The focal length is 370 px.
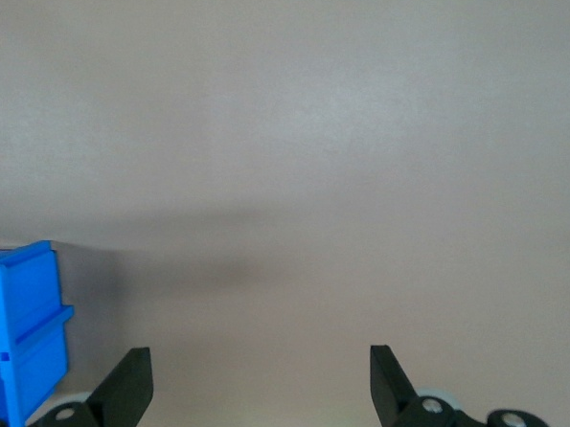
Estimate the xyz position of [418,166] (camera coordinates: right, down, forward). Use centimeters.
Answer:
(21.5, -7.6, 59.7)

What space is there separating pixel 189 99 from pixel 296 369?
1.612ft

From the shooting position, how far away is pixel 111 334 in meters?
0.643

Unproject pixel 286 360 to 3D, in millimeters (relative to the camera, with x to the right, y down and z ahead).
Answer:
(4, 260, 651)

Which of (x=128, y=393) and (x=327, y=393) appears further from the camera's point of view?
(x=327, y=393)

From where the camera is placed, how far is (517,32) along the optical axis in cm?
56.3

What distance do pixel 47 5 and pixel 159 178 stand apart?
304mm

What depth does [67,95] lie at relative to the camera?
0.578 metres

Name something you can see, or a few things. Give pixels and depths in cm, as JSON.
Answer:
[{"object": "blue bin", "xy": [25, 273], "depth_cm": 53.6}]

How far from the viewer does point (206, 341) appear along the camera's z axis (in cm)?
64.5

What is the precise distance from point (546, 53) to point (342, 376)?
0.624 m

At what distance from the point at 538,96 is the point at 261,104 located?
43.7cm

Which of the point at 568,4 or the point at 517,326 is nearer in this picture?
the point at 568,4

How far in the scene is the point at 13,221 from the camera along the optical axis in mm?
610

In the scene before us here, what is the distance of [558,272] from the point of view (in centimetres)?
62.5

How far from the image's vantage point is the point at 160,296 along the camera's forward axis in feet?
2.073

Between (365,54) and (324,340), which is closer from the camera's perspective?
(365,54)

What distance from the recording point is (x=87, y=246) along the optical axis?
24.31 inches
